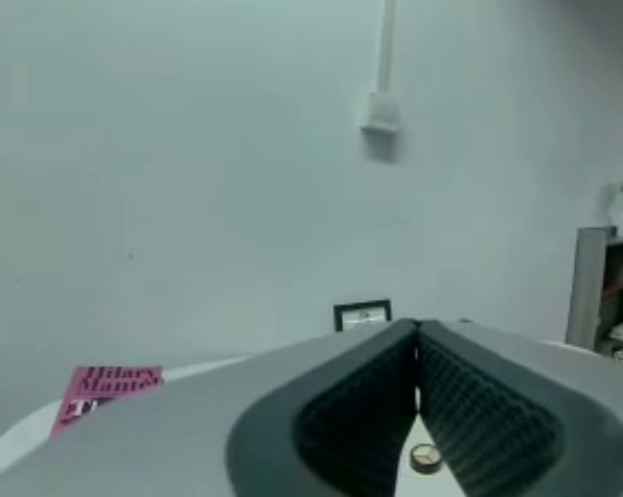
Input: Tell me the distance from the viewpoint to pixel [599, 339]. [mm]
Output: That's 1299 mm.
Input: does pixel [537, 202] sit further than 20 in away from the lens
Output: yes
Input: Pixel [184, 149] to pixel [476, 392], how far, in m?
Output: About 0.706 m, straight-line.
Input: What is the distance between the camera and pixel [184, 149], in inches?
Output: 26.5 in.
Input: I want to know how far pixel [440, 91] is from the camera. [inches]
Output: That's 31.8 in.
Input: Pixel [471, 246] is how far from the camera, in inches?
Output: It's roughly 37.0 in from the lens.
